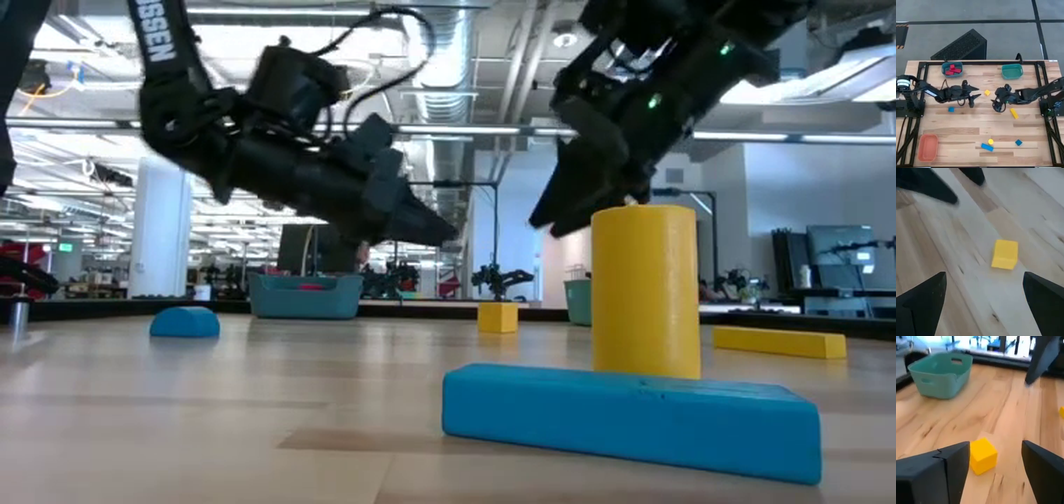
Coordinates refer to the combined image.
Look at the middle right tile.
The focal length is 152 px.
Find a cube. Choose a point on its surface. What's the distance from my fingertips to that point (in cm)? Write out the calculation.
Where the fingertips would meet: at (986, 279), depth ~ 10.9 cm
Cube: at (1005, 254), depth ~ 19.3 cm
Forward = object depth - fingertip depth = 19.3 - 10.9 = 8.4 cm
Right of the fingertips ~ 3.2 cm
Down from the fingertips ~ -1.7 cm
Distance = sqrt(forward**2 + right**2 + down**2) = sqrt(8.4**2 + 3.2**2 + (-1.7)**2) = 9.1 cm
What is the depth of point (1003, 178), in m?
0.30
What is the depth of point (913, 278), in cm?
21.0
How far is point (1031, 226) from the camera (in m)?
0.25
